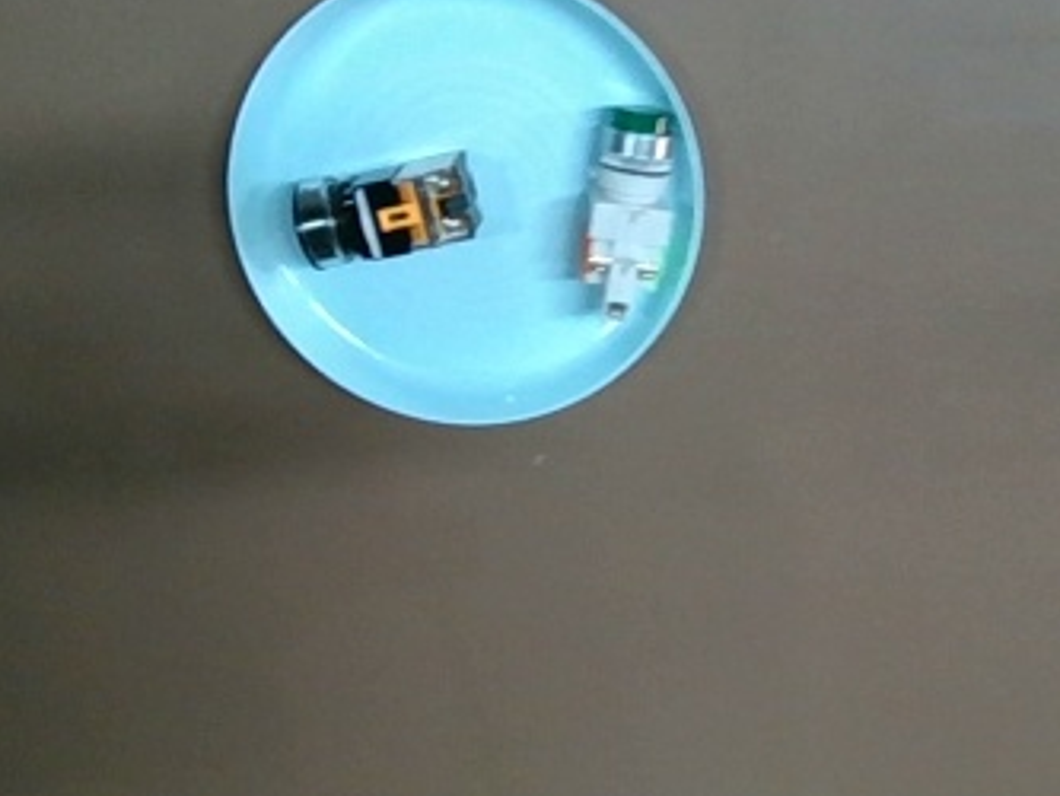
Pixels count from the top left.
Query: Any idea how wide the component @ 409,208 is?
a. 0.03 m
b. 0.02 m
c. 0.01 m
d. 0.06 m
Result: a.
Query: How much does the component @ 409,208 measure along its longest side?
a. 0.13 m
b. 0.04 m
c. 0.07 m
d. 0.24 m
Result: c.
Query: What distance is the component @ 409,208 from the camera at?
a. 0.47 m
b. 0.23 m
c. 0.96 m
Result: a.
